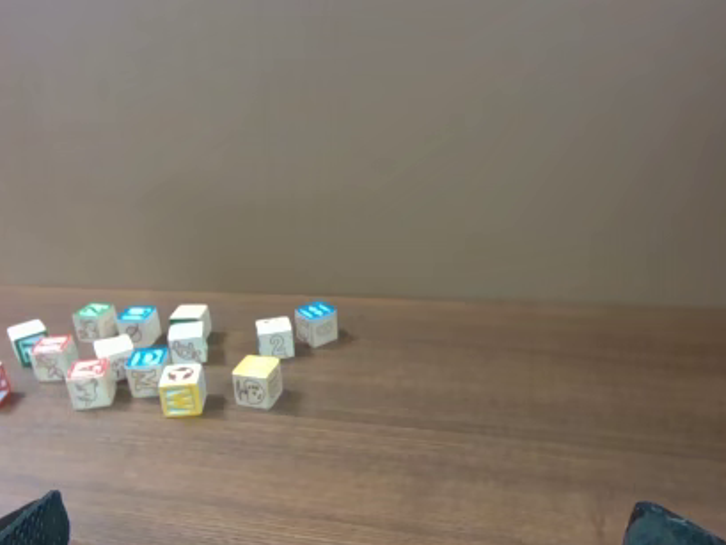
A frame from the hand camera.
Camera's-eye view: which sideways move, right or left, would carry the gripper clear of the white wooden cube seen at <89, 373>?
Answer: right
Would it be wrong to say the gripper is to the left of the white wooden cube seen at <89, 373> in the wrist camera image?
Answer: yes
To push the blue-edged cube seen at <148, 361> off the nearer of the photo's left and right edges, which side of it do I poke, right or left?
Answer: right
